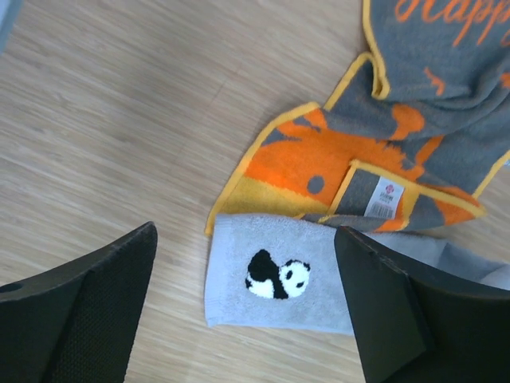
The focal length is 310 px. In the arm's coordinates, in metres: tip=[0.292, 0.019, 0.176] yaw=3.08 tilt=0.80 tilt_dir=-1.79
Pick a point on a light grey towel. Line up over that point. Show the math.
Light grey towel: pixel (273, 274)
Spot straight below the gripper: (224, 197)
Offset right in the image ≈ 0.047 m
Offset up in the image ≈ -0.076 m
Image right, in the arm's axes = (cos(yaw), sin(yaw)) = (cos(3.08), sin(3.08)) = (-0.998, 0.062)
Image up, in the arm's axes = (-sin(yaw), cos(yaw)) = (-0.062, -0.998)
Move = offset right * image right + offset up * image up = 0.047 * (-0.998, 0.062) + (-0.076) * (-0.062, -0.998) = (-0.042, 0.079) m
Target = tip + move = (0.292, 0.019) + (-0.042, 0.079) = (0.250, 0.098) m
Length of the move = sqrt((-0.042)^2 + 0.079^2) = 0.089 m
Lined up already (within 0.02 m)? 0.089 >= 0.02, so no
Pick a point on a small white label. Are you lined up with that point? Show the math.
Small white label: pixel (383, 203)
Spot straight below the gripper: (224, 197)
Offset right in the image ≈ 0.167 m
Offset up in the image ≈ -0.009 m
Image right, in the arm's axes = (cos(yaw), sin(yaw)) = (cos(3.08), sin(3.08)) = (-0.998, 0.062)
Image up, in the arm's axes = (-sin(yaw), cos(yaw)) = (-0.062, -0.998)
Move = offset right * image right + offset up * image up = 0.167 * (-0.998, 0.062) + (-0.009) * (-0.062, -0.998) = (-0.166, 0.019) m
Target = tip + move = (0.292, 0.019) + (-0.166, 0.019) = (0.126, 0.038) m
Length of the move = sqrt((-0.166)^2 + 0.019^2) = 0.167 m
Lined up (within 0.02 m)? 0.167 >= 0.02, so no
